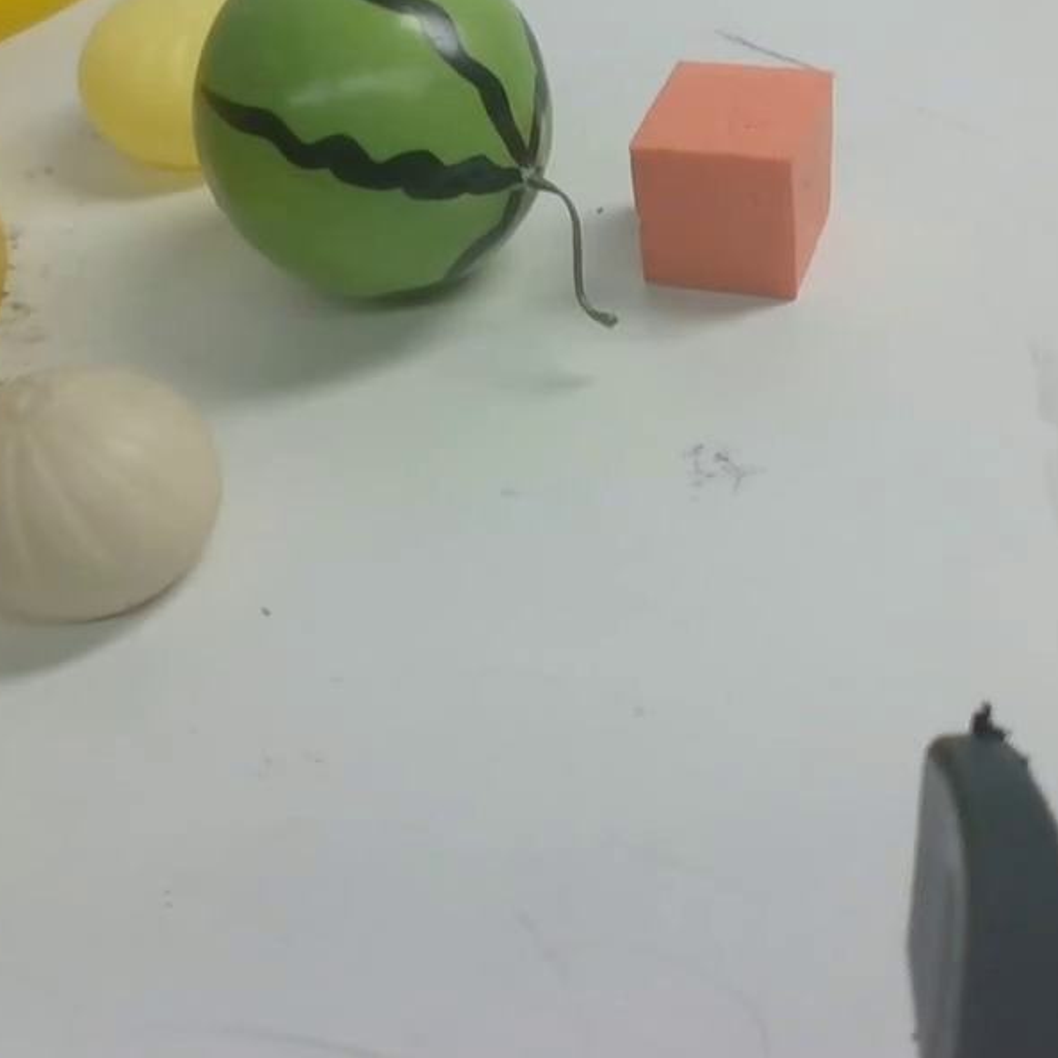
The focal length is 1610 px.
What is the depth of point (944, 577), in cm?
29.0
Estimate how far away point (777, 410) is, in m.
0.326
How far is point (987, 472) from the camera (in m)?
0.306
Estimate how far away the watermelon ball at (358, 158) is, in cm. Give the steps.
True size ≈ 7.2 cm
Endpoints: (216, 198), (550, 106)
Apparent size = √((550 − 216)² + (198 − 106)²) = 346 px
Distance = focal length × true size / apparent size = 1610 × 7.2 / 346 = 33.5 cm
